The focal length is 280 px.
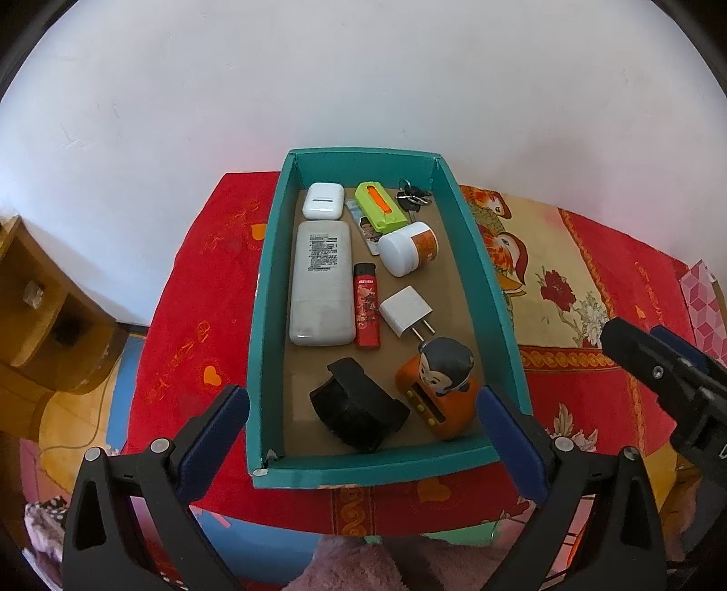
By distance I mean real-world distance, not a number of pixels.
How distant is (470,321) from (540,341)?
88 millimetres

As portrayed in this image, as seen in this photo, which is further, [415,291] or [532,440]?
[415,291]

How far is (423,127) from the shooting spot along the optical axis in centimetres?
30.8

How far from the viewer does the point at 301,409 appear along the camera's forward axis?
20.2 centimetres

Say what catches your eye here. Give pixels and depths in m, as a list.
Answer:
- teal cardboard box [266,327]: 0.192 m

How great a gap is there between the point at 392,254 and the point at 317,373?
0.129 metres

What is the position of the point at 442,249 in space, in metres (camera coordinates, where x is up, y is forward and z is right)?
(0.061, 0.306, 0.090)

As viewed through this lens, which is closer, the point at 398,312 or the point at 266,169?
the point at 398,312

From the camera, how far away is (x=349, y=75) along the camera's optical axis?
10.85 inches

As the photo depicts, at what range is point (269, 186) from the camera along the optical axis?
1.196 ft

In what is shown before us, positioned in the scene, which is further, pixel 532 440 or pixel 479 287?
pixel 479 287

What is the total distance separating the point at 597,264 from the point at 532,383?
10.46 inches

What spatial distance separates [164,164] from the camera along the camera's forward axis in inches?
13.58

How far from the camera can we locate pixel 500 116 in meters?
0.281

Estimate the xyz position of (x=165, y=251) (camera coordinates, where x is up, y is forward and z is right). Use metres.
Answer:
(0.118, 0.512, -0.453)

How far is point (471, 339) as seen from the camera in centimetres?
25.3

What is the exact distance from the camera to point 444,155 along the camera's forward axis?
13.45 inches

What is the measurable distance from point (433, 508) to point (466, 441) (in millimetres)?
61
